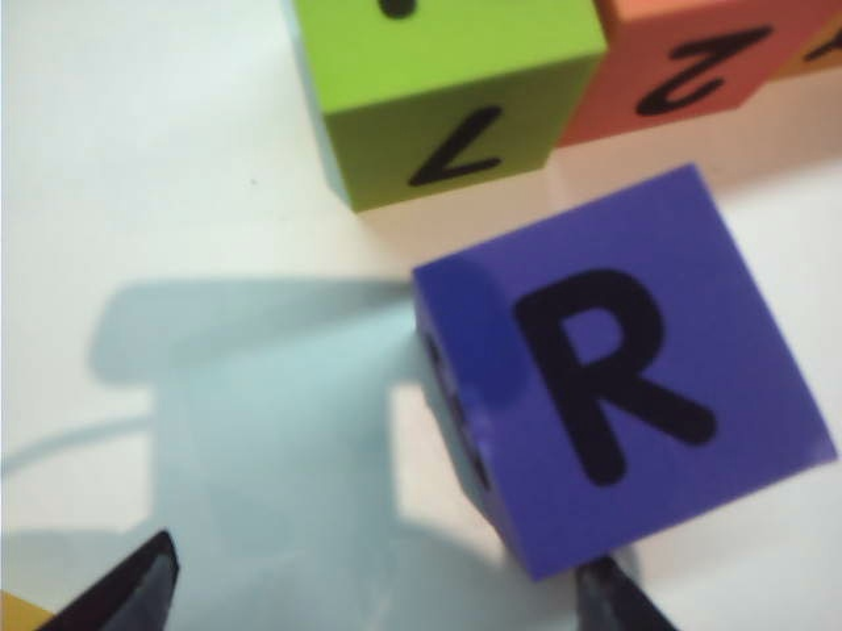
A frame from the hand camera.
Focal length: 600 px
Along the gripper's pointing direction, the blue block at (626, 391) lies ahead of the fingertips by 10 millimetres.
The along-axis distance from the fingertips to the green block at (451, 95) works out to 44 millimetres.
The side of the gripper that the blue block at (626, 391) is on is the right.
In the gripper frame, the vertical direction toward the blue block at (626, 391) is up.
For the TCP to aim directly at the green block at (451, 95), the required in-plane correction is 12 millimetres right and 63 millimetres up.
